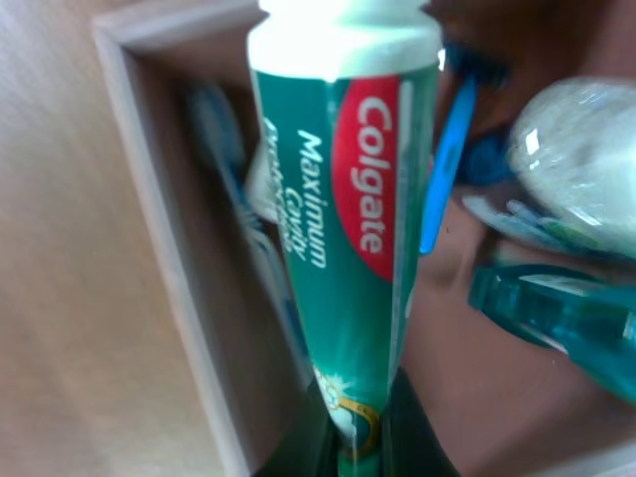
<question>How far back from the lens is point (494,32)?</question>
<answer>0.224m.</answer>
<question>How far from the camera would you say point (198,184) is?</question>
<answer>0.193m.</answer>
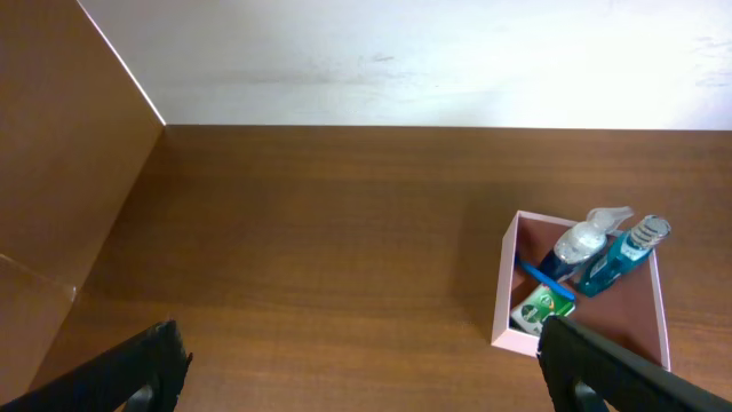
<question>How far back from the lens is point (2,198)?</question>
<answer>0.511m.</answer>
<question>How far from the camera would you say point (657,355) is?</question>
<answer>0.467m.</answer>
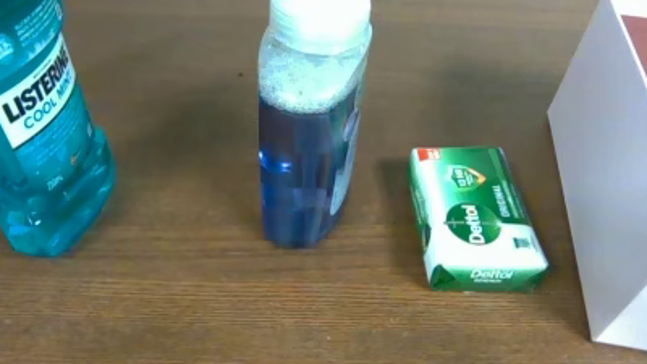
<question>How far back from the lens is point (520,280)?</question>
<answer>0.258m.</answer>
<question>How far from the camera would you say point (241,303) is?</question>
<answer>0.257m.</answer>
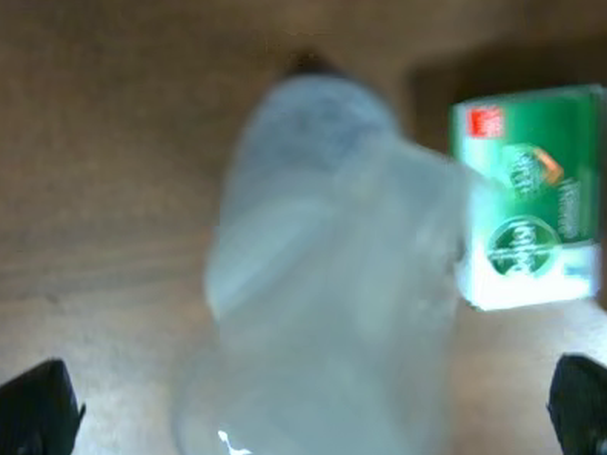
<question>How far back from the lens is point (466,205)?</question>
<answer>0.198m.</answer>
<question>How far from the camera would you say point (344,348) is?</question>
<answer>0.243m.</answer>
